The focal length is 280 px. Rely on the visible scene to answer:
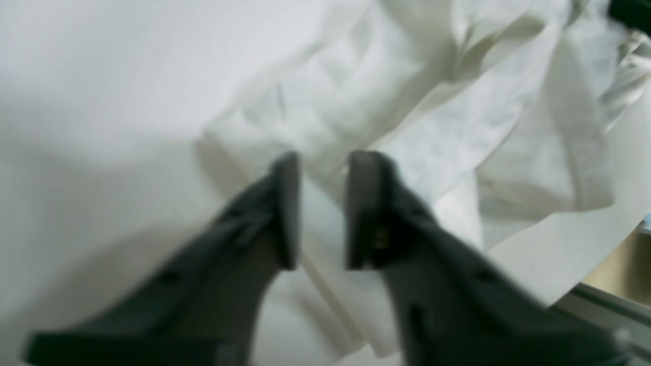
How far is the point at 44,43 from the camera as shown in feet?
0.530

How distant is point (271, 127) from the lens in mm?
173

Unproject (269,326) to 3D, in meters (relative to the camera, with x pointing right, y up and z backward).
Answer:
(-0.042, -0.096, -0.188)

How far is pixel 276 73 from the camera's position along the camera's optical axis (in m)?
0.178

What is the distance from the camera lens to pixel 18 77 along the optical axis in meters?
0.161

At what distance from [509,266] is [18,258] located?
0.336 meters

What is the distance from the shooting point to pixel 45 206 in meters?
0.166

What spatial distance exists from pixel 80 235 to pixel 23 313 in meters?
0.058

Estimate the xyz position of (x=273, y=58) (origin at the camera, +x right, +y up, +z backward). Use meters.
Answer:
(-0.037, 0.082, -0.177)

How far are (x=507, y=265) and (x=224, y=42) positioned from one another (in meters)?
0.259

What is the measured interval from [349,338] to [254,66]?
0.195m

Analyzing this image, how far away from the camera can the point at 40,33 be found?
0.161 metres

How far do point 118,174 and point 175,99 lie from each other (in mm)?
58

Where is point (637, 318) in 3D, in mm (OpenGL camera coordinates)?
(249, -108, -218)

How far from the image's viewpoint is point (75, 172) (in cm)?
16.7

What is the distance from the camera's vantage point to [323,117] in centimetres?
17.5

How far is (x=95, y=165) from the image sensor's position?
168 millimetres

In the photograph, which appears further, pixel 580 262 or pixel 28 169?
pixel 580 262

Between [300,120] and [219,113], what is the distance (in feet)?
0.169

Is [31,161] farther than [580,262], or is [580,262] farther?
[580,262]
